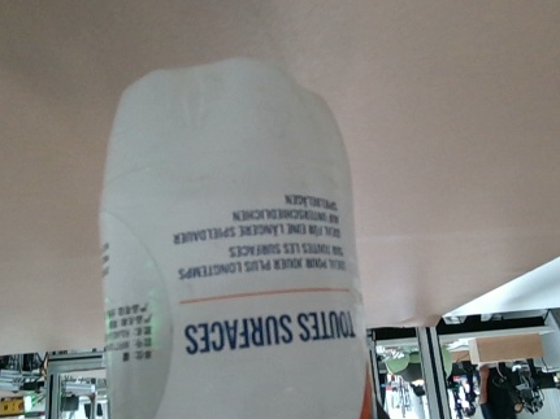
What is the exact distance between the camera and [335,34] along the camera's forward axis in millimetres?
221

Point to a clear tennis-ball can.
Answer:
(238, 296)

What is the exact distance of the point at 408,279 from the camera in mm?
710

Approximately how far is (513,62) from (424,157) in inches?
3.99

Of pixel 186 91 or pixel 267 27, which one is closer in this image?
pixel 186 91

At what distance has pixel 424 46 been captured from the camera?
23.3 cm

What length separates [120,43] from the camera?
218 mm

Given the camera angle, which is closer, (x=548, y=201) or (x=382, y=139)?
(x=382, y=139)

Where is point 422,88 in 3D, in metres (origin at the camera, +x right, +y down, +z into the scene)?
(0.075, -0.063, 0.265)

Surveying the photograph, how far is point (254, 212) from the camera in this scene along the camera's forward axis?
12.2 cm

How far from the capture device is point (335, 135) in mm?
148

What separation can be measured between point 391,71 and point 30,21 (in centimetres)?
16.0

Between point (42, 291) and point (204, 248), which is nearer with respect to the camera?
point (204, 248)

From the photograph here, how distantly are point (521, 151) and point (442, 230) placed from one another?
167 mm

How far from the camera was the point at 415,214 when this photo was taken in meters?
0.452

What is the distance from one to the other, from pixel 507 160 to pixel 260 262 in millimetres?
295

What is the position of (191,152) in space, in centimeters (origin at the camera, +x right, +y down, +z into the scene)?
(-2.2, -1.4, 12.6)

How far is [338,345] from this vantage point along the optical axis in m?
0.122
